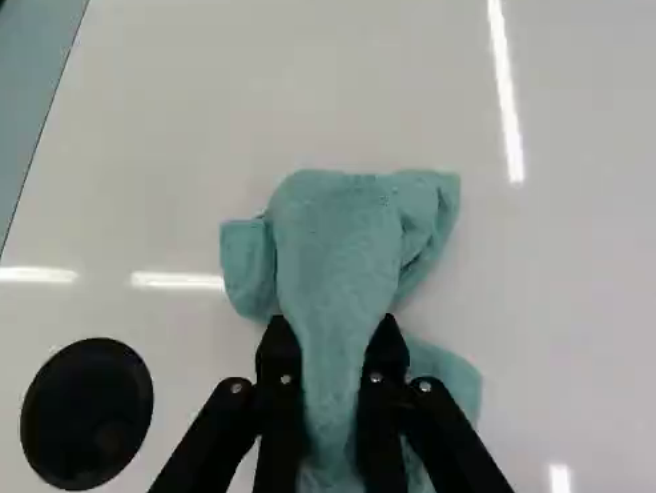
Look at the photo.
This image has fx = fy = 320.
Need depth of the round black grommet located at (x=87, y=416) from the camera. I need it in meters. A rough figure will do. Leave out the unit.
0.20

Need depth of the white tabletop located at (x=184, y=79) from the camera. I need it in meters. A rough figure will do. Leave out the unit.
0.28

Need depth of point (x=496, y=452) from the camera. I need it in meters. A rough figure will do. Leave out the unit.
0.18

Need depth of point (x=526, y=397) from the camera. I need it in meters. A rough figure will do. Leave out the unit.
0.19

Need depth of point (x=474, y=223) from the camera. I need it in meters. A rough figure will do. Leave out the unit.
0.22

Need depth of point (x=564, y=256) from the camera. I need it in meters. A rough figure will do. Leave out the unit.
0.21

